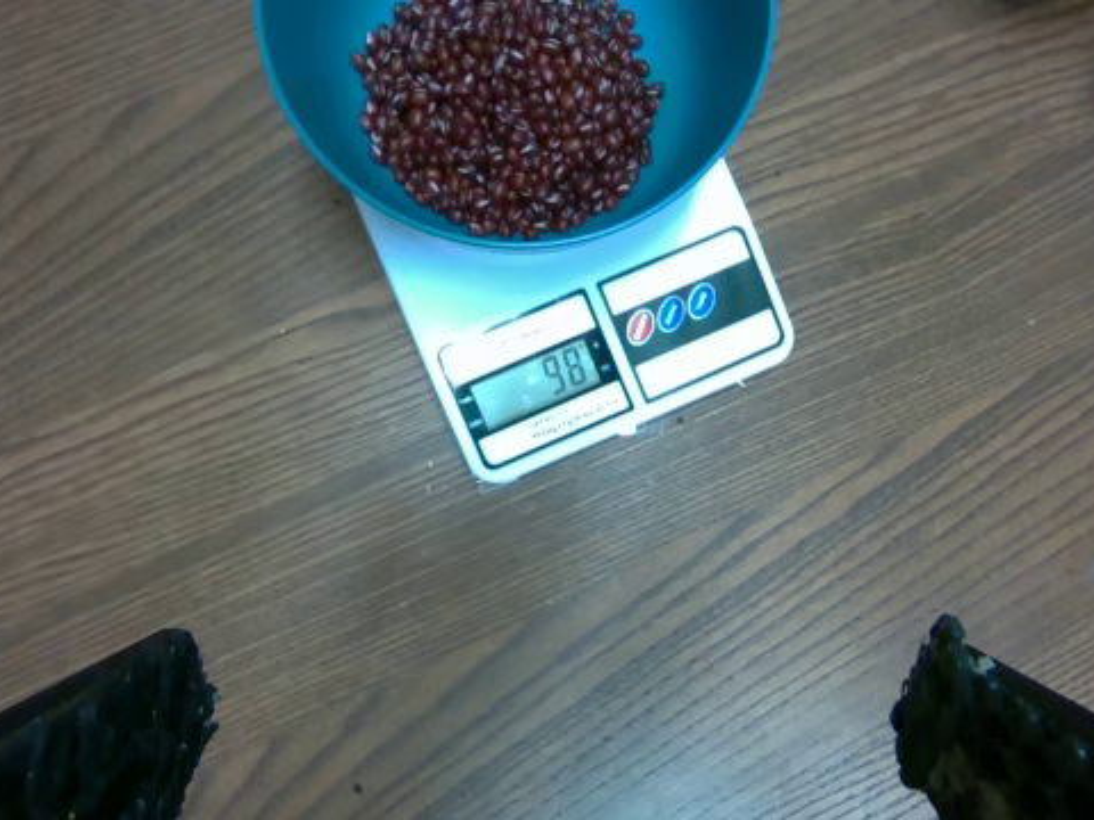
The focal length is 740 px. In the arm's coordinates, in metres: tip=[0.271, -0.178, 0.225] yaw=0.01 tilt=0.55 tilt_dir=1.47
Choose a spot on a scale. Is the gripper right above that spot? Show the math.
Scale: at (580, 338)
Spot straight below the gripper: (531, 535)
Gap right in the image ≈ 0.019 m
Gap up in the image ≈ 0.085 m
Image right, in the arm's axes = (cos(yaw), sin(yaw)) = (cos(0.01), sin(0.01)) = (1.000, 0.010)
Image up, in the arm's axes = (-sin(yaw), cos(yaw)) = (-0.010, 1.000)
Move = gap right · image right + gap up · image up = 0.019 · (1.000, 0.010) + 0.085 · (-0.010, 1.000) = (0.018, 0.085) m
Goal = tip + move = (0.271, -0.178) + (0.018, 0.085) = (0.289, -0.093) m
Distance to move = √(0.018² + 0.085²) = 0.087 m
Lined up (within 0.02 m)? 0.087 ≥ 0.02, so no
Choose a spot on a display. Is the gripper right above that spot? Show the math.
Display: at (539, 383)
Spot straight below the gripper: (531, 535)
Gap right in the image ≈ 0.002 m
Gap up in the image ≈ 0.065 m
Image right, in the arm's axes = (cos(yaw), sin(yaw)) = (cos(0.01), sin(0.01)) = (1.000, 0.010)
Image up, in the arm's axes = (-sin(yaw), cos(yaw)) = (-0.010, 1.000)
Move = gap right · image right + gap up · image up = 0.002 · (1.000, 0.010) + 0.065 · (-0.010, 1.000) = (0.001, 0.065) m
Goal = tip + move = (0.271, -0.178) + (0.001, 0.065) = (0.272, -0.113) m
Distance to move = √(0.001² + 0.065²) = 0.065 m
Lined up (within 0.02 m)? 0.065 ≥ 0.02, so no
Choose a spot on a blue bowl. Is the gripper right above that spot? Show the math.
Blue bowl: at (707, 35)
Spot straight below the gripper: (531, 535)
Gap right in the image ≈ 0.064 m
Gap up in the image ≈ 0.195 m
Image right, in the arm's axes = (cos(yaw), sin(yaw)) = (cos(0.01), sin(0.01)) = (1.000, 0.010)
Image up, in the arm's axes = (-sin(yaw), cos(yaw)) = (-0.010, 1.000)
Move = gap right · image right + gap up · image up = 0.064 · (1.000, 0.010) + 0.195 · (-0.010, 1.000) = (0.062, 0.196) m
Goal = tip + move = (0.271, -0.178) + (0.062, 0.196) = (0.333, 0.018) m
Distance to move = √(0.062² + 0.196²) = 0.206 m
Lined up (within 0.02 m)? 0.206 ≥ 0.02, so no
